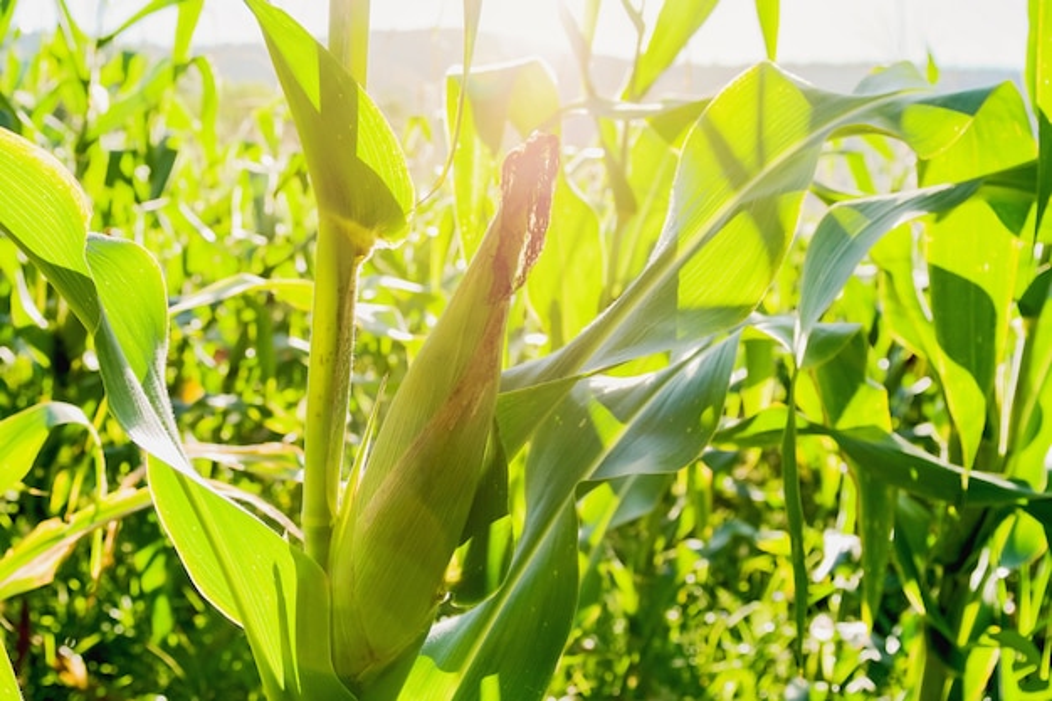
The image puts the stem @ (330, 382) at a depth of 78.4 centimeters.
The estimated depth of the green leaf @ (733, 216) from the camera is 87.0 centimeters.
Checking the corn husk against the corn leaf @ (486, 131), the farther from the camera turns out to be the corn leaf.
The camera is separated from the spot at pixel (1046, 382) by 100.4 centimeters.
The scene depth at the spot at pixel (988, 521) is 105.3 centimeters.
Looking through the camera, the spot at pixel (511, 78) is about 103.1 centimeters away.
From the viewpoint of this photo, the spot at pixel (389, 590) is 77.0 centimeters away.
